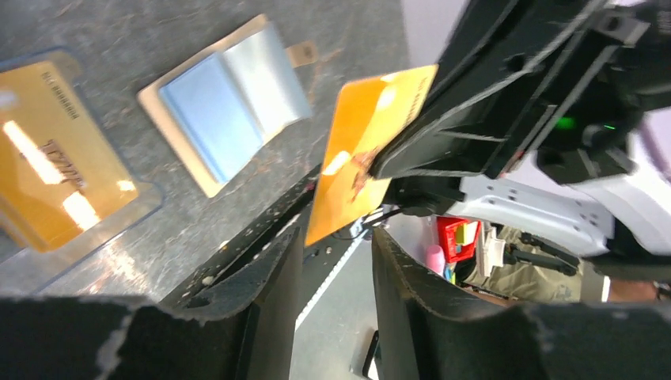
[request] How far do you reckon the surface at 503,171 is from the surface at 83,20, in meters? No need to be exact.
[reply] Around 0.28 m, point to point.
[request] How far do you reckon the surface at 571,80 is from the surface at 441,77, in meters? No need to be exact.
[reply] Around 0.07 m, point to point.
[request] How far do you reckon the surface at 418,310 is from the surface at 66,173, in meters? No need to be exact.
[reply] Around 0.21 m, point to point.
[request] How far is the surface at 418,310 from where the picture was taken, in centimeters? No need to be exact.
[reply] Roughly 6 cm.
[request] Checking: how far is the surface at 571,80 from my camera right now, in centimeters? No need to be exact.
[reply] I'd say 17 cm.
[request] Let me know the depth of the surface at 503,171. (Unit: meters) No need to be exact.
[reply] About 0.20 m from the camera.
